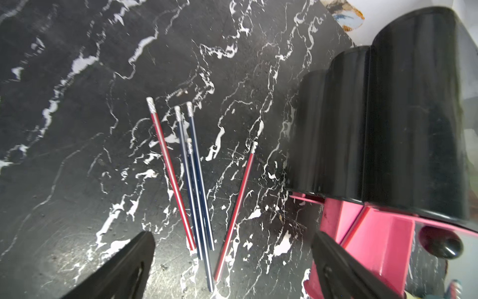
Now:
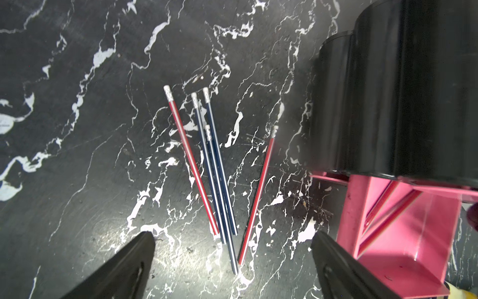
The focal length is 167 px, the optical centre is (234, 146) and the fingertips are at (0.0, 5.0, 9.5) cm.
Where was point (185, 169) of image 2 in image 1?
[164, 181]
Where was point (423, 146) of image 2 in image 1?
[384, 178]
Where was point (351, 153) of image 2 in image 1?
[326, 177]
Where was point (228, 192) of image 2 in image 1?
[207, 206]
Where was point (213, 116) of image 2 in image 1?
[196, 130]
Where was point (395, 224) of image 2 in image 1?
[363, 240]
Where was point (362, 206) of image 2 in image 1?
[336, 224]
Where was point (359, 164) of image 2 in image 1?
[333, 188]
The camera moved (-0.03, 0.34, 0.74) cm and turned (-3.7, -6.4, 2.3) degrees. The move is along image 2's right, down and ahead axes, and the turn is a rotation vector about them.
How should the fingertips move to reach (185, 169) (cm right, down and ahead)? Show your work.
Match in image 1: (164, 181)
Lens distortion: small
Without the rotation = (164, 181) rotated by (3.7, 6.4, -2.3) degrees = (187, 171)
Parallax in x = 187 - 185 = 2 px, too small to triangulate
Depth ≈ 21.3 cm
Right of the camera ≈ -6.1 cm
Down from the camera ≈ 2.7 cm
Offset = (right, down, depth) - fingertips = (-6.1, 2.7, 21.3) - (0.0, 5.0, 9.5) = (-6.1, -2.3, 11.8) cm
Between the fingers? no
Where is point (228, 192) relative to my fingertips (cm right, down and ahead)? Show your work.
Match in image 1: (207, 206)
Lens distortion: small
Without the rotation = (207, 206) rotated by (3.7, 6.4, -2.3) degrees = (228, 194)
Parallax in y = 194 - 192 = 2 px, too small to triangulate
Depth ≈ 22.4 cm
Right of the camera ≈ -0.7 cm
Down from the camera ≈ 5.8 cm
Offset = (right, down, depth) - fingertips = (-0.7, 5.8, 22.4) - (0.0, 5.0, 9.5) = (-0.7, 0.8, 12.9) cm
Between the fingers? no
